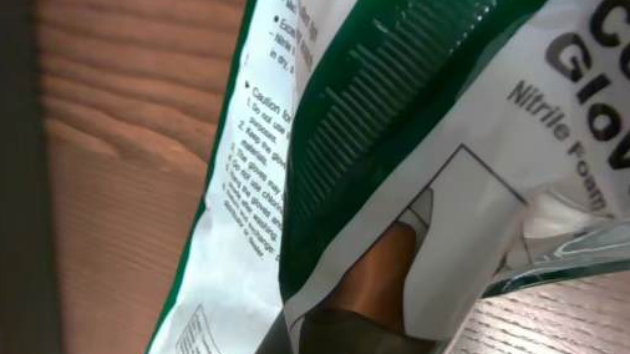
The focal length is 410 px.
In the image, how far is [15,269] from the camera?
0.204m

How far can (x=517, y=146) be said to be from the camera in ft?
0.250

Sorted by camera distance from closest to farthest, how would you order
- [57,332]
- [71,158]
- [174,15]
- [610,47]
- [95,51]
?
[610,47] < [174,15] < [95,51] < [71,158] < [57,332]

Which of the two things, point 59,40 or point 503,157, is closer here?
point 503,157

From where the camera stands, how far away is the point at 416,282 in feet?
0.271

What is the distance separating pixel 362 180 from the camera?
8.7cm

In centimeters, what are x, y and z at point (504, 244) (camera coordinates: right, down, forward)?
(3.9, 1.4, 8.1)

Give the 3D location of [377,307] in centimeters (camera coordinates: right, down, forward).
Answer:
(1.3, 2.7, 8.2)

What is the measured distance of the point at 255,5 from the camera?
13.2 centimetres

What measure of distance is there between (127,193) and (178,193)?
0.031 m

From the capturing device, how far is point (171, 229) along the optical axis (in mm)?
177

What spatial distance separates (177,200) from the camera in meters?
0.171

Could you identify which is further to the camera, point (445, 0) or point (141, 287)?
point (141, 287)

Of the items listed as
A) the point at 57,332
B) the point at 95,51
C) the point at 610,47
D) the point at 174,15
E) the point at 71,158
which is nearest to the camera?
the point at 610,47

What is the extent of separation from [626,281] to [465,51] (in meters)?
0.078

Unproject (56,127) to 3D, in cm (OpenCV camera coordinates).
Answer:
(-12.4, -2.4, 20.0)

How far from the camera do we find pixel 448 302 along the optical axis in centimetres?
8.3

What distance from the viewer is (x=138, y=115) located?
172 mm

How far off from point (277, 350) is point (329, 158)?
41 millimetres

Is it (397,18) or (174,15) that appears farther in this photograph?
(174,15)

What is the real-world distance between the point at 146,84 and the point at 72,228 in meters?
0.095

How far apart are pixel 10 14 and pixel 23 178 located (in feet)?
0.240

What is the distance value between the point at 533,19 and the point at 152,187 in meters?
0.156
